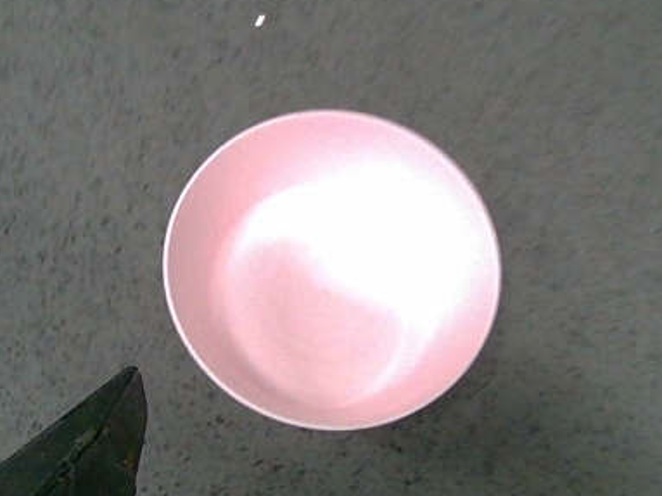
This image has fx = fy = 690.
Compared with the spot at pixel (287, 44), is the spot at pixel (68, 469) closer to the camera? (yes/no) Yes
Tell me the distance from the camera to the spot at pixel (469, 422). In centimeters, please. Number only. 27.7
What's the depth of the spot at pixel (341, 324) in this frame, in centimeters? Number only. 28.4
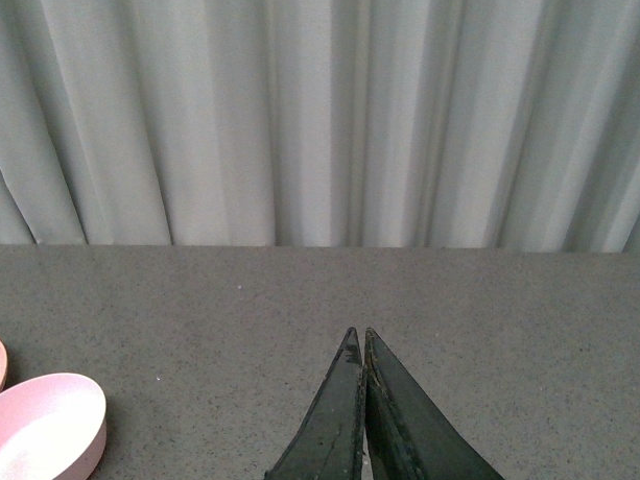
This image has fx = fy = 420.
Tell me the distance from the camera to the spot at pixel (613, 332). In centimeters, please. Number only. 52.3
What's the depth of the spot at pixel (315, 205) in this frame, in centimeters? Number only. 67.2
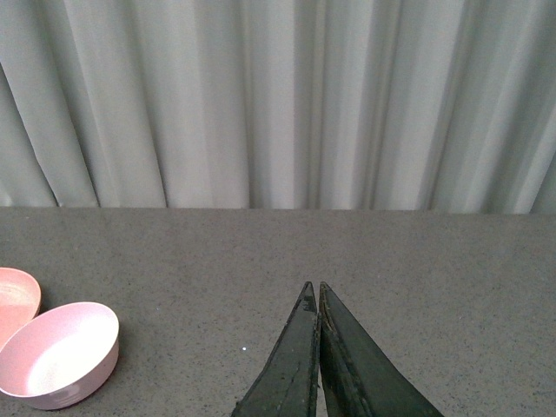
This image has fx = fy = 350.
Tell me the distance from the camera to the spot at pixel (525, 317). In centimeters, please. Number only. 46.7
What's the depth of the spot at pixel (37, 301) in this frame, in centimeters? Number only. 46.1
